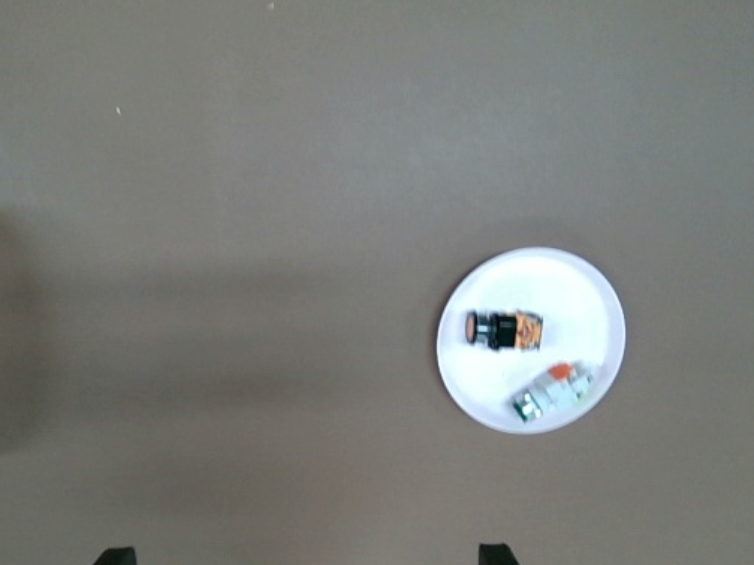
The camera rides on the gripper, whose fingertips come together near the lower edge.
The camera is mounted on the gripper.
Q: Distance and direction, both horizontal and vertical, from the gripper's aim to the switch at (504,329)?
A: Right 16.5 centimetres and up 3.0 centimetres.
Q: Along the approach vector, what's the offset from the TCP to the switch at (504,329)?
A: 38.9 centimetres.
